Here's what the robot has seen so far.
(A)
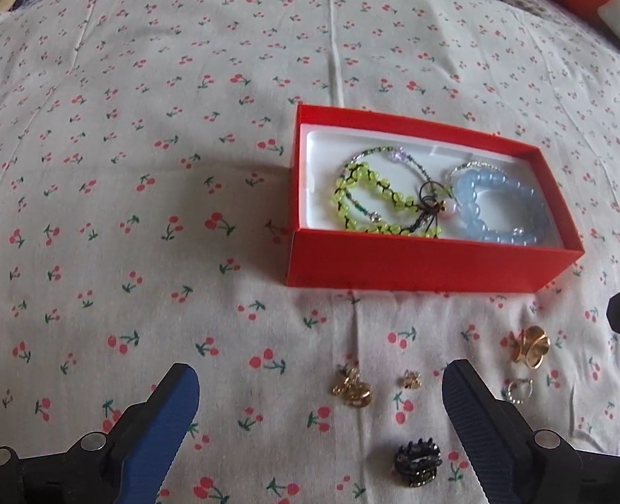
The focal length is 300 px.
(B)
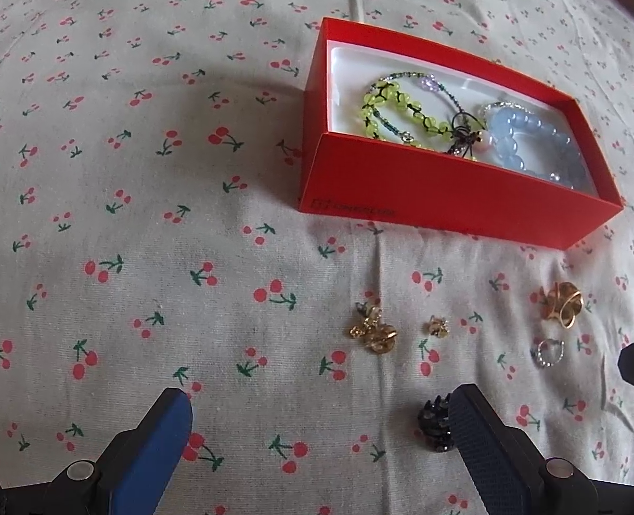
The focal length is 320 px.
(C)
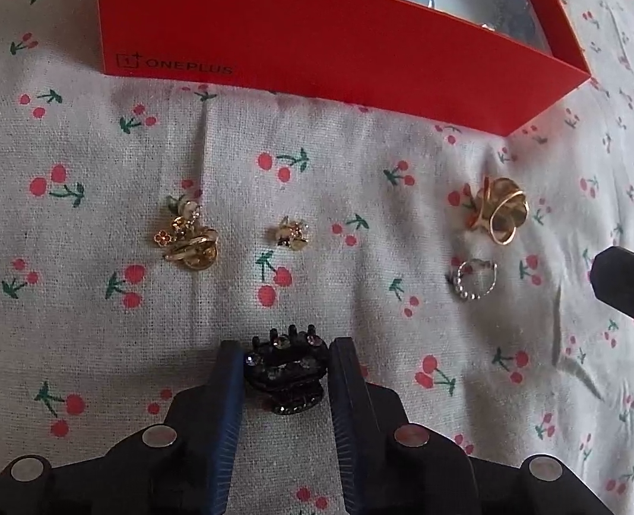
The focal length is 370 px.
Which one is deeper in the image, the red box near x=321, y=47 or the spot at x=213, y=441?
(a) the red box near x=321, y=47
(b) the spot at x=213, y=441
(a) the red box near x=321, y=47
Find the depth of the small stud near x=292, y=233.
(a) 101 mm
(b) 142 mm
(b) 142 mm
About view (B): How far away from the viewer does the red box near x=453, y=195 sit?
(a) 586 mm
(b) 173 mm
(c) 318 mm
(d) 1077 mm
(b) 173 mm
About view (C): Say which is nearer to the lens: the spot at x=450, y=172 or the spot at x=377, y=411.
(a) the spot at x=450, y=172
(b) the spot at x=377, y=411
(b) the spot at x=377, y=411
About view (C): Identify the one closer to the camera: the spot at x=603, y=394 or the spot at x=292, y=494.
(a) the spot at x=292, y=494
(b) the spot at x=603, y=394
(a) the spot at x=292, y=494
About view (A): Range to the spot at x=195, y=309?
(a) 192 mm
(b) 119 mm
(a) 192 mm
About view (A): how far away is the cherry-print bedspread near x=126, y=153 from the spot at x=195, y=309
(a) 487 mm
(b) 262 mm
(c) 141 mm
(c) 141 mm
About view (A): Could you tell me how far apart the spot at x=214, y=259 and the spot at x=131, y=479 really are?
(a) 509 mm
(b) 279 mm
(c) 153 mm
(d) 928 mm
(c) 153 mm
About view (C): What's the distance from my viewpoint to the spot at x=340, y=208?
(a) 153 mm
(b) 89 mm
(a) 153 mm
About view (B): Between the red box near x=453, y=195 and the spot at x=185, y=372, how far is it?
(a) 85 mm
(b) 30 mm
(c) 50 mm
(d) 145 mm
(d) 145 mm
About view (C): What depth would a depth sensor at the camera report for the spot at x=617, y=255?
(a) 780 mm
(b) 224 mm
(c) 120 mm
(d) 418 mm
(c) 120 mm
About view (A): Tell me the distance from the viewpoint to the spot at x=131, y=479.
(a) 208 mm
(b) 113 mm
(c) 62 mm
(c) 62 mm
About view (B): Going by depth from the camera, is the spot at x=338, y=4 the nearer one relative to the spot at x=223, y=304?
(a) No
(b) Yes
(a) No
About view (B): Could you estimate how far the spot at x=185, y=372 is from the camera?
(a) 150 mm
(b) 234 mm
(a) 150 mm
